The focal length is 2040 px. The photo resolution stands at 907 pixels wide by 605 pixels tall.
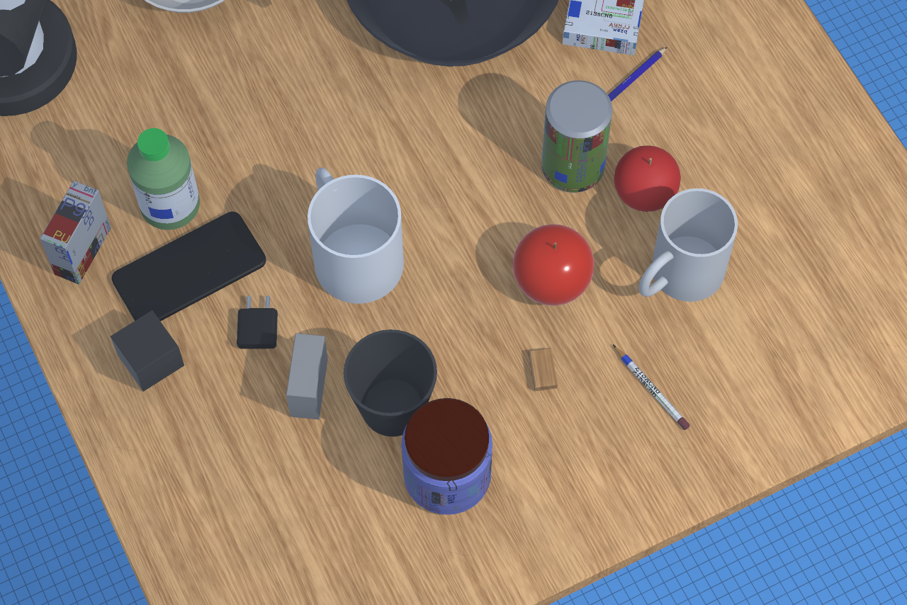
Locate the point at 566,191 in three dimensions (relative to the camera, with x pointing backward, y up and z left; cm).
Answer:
(-210.9, 11.4, -11.7)

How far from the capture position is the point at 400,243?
2.015m

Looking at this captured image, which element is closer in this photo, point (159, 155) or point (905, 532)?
point (159, 155)

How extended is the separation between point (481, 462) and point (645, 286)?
25.4 centimetres

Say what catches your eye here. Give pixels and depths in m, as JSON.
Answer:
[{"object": "jar", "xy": [447, 456], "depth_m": 1.881}, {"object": "pencil", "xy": [652, 389], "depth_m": 2.013}]

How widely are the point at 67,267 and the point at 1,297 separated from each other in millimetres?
785

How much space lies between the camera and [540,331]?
2047 mm

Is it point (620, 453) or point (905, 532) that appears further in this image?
point (905, 532)

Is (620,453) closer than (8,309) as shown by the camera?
Yes

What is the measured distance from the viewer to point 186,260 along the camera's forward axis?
6.800ft

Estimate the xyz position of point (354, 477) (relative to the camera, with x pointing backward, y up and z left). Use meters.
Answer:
(-1.983, -0.170, 0.096)

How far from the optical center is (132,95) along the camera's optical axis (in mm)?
2164

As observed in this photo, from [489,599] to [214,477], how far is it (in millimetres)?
294

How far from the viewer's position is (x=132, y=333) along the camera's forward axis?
1995 mm

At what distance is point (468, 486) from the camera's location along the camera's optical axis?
74.87 inches

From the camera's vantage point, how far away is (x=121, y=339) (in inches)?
78.42

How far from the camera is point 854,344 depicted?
2041 millimetres

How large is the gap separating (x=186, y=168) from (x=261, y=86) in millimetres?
184
